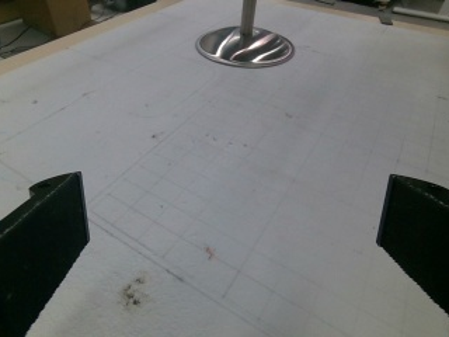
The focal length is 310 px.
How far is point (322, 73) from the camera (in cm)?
40.7
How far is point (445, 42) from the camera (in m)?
0.50
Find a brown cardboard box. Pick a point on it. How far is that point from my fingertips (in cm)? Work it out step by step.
Where the fingertips would meet: at (228, 188), depth: about 11.4 cm
Brown cardboard box: at (58, 17), depth: about 194.9 cm
Ahead = object depth - fingertip depth = 194.9 - 11.4 = 183.5 cm
Right of the fingertips: about -93.8 cm
Down from the fingertips: about -98.1 cm
Straight-line distance = sqrt(ahead^2 + right^2 + down^2) = sqrt(183.5^2 + (-93.8)^2 + (-98.1)^2) = 228.2 cm
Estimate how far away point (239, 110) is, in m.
0.34
